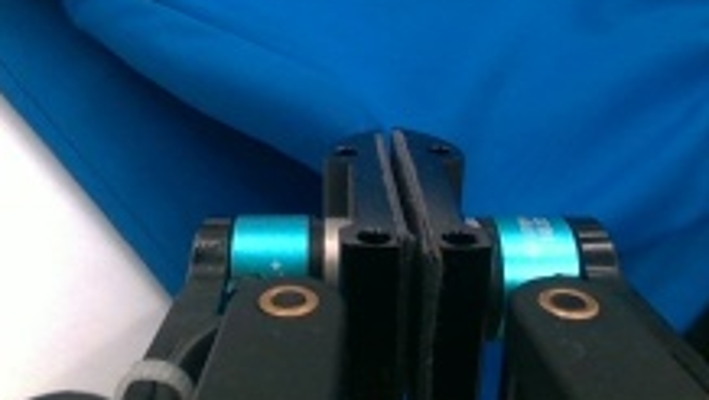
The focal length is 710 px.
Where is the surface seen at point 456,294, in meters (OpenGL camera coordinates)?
(0.012, -0.011, -0.083)

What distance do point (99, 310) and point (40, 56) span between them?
0.066 m

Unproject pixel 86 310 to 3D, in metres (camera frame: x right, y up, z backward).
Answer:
(-0.056, -0.023, -0.146)

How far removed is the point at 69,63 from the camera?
6.59 inches

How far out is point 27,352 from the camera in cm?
14.0

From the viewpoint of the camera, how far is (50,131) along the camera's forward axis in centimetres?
16.1

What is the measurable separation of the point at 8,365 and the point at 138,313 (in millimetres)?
27

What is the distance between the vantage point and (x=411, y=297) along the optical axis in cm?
8.7

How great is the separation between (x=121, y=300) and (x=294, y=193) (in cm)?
4.5

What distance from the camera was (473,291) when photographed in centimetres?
8.3

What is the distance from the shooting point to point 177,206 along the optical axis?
15.4 centimetres

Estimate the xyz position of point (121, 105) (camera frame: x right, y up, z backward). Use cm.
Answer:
(-5.5, 2.2, -16.4)

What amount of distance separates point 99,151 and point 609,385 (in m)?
0.128

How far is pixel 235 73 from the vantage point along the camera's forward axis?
137mm

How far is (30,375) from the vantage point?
5.42 inches

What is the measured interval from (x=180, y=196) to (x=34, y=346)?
43mm

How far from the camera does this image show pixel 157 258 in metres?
0.149
